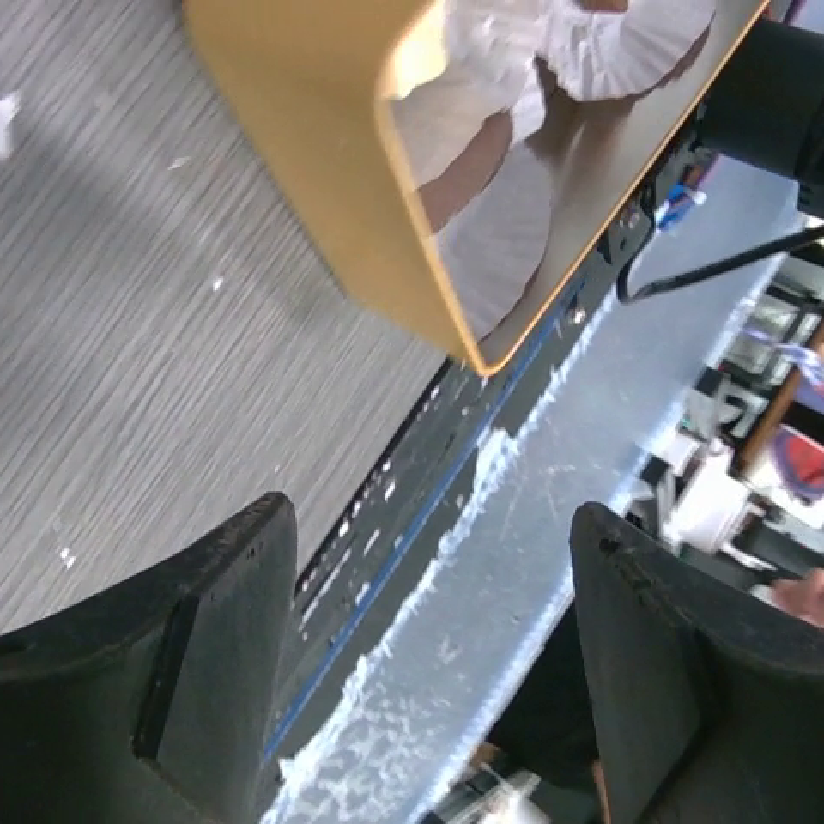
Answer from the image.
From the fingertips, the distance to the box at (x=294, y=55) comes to 8.6 cm.
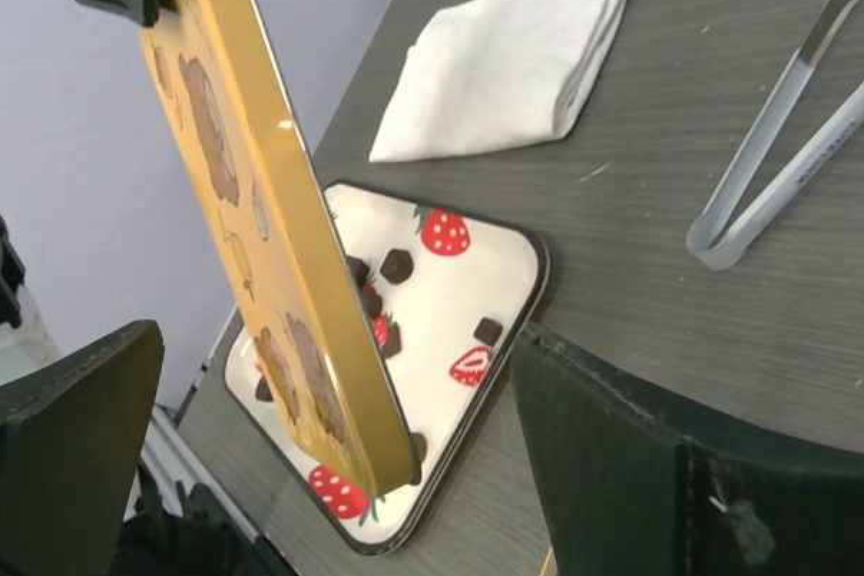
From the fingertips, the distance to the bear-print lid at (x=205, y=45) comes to 9.0 cm.
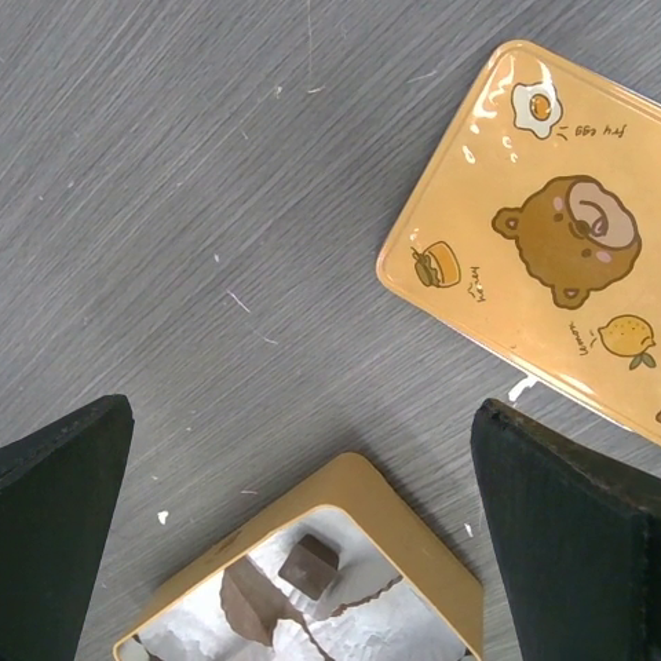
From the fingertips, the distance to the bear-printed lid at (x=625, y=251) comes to 17.1 cm.
